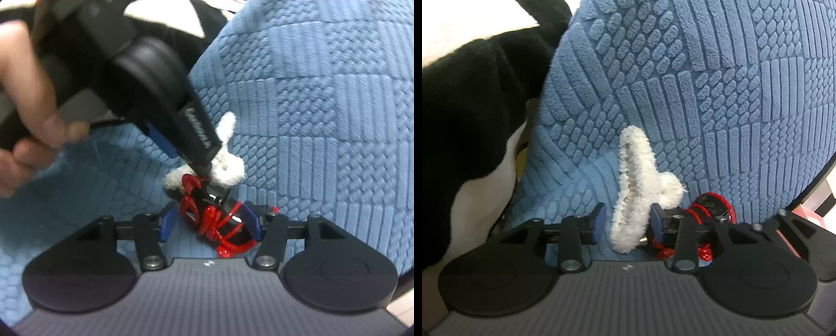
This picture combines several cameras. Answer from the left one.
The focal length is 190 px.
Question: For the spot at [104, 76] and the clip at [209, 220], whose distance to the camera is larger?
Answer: clip at [209, 220]

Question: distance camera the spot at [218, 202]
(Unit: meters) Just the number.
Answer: 0.171

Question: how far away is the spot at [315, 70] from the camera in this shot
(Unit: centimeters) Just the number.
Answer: 15.1

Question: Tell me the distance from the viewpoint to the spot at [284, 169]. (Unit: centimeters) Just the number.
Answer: 18.8

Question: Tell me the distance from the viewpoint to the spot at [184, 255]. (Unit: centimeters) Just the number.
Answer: 17.1

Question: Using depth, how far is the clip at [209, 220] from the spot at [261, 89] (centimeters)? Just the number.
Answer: 14.5

